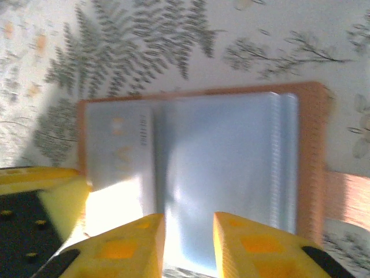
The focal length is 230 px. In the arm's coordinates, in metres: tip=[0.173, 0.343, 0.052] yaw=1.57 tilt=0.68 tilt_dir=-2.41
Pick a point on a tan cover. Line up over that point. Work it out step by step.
Tan cover: pixel (316, 150)
Spot straight below the gripper: (215, 208)
Gap right in the picture ≈ 0.048 m
Gap up in the picture ≈ 0.029 m
Picture right, in the arm's axes = (cos(yaw), sin(yaw)) = (cos(1.57), sin(1.57)) = (0.001, 1.000)
Picture up, in the arm's axes = (-sin(yaw), cos(yaw)) = (-1.000, 0.001)
Move = gap right · picture right + gap up · picture up = 0.048 · (0.001, 1.000) + 0.029 · (-1.000, 0.001) = (-0.029, 0.048) m
Target = tip + move = (0.173, 0.343) + (-0.029, 0.048) = (0.144, 0.391) m
Distance to move = √((-0.029)² + 0.048²) = 0.056 m
Already lined up (within 0.02 m)? 0.056 ≥ 0.02, so no
